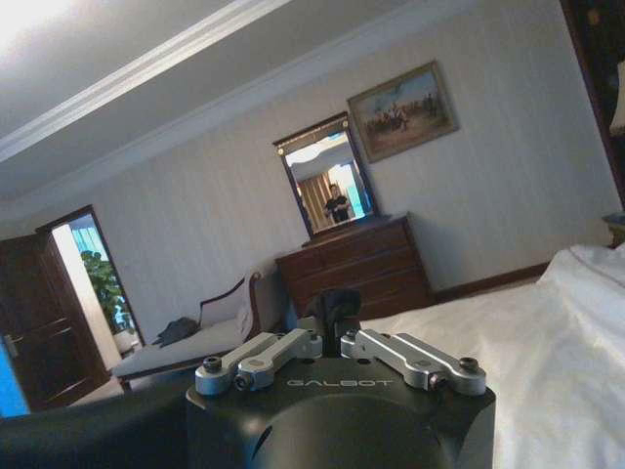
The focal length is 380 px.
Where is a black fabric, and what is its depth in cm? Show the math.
Position in the image: (183, 327)
Endpoints: (158, 337), (197, 322)
Span in the image = sqrt((197 - 158)**2 + (337 - 322)**2) = 42 px
Actual span ~ 41.7 cm
Distance = focal length * actual span / span in the image = 380 * 41.7 / 42 = 377.3 cm
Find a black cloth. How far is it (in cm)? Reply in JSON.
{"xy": [339, 214], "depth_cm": 356.5}
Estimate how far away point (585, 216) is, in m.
3.052
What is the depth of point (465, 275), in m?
3.368
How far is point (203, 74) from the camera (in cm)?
313.6
